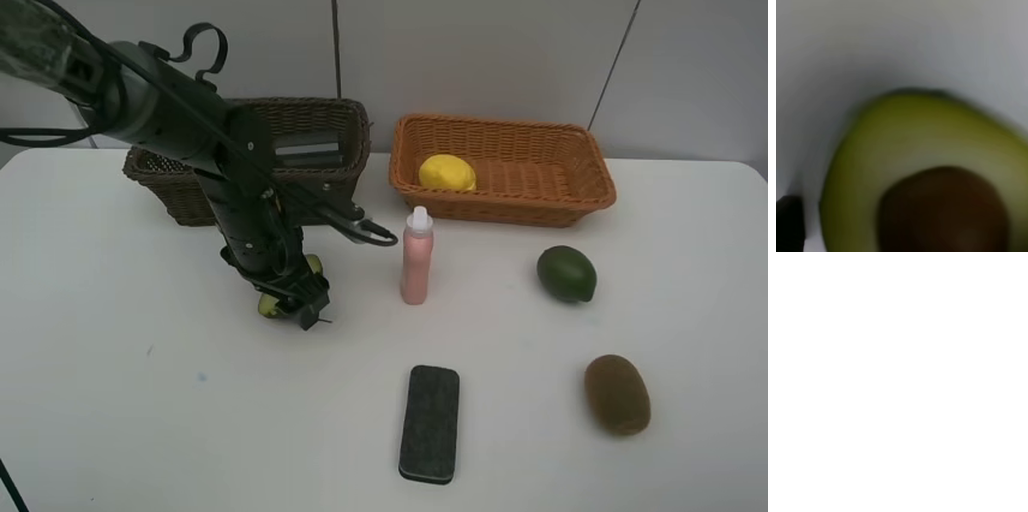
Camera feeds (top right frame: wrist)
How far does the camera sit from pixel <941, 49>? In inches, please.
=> about 3.3 in
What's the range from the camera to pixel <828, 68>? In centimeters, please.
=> about 8.4 cm
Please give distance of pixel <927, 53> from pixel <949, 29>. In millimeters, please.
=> about 10 mm
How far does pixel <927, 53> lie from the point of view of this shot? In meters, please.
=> about 0.084 m
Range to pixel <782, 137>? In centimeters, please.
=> about 9.2 cm
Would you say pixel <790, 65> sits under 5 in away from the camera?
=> yes
